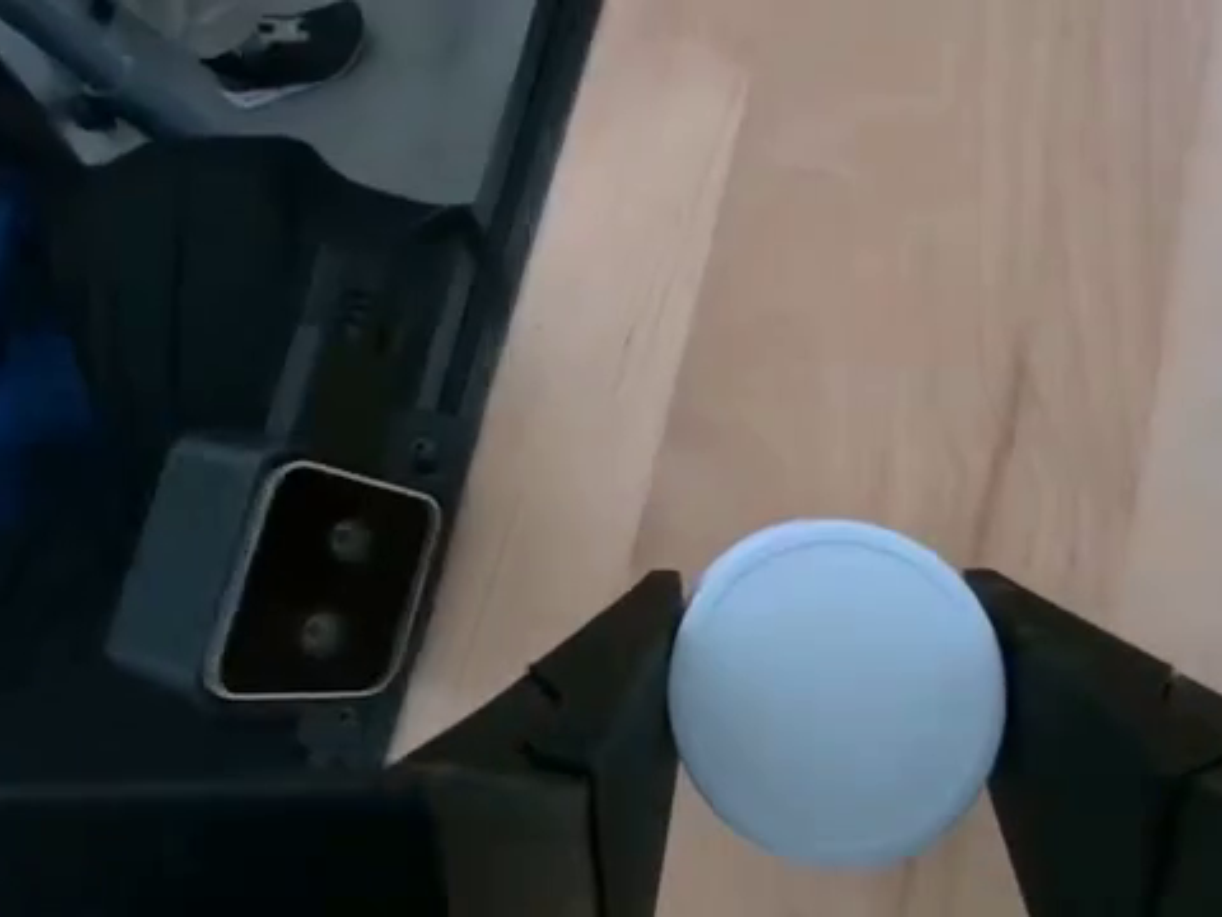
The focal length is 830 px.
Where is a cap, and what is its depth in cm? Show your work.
Location: (686, 701)
Edges: (836, 520), (836, 864)
Apparent span = 864 - 520 = 344 px
Physical span ≈ 3.5 cm
Depth = focal length · physical span / apparent span = 830 · 3.5 / 344 = 8.4 cm
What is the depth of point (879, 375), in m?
0.15
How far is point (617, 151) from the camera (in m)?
0.17
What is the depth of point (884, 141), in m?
0.16
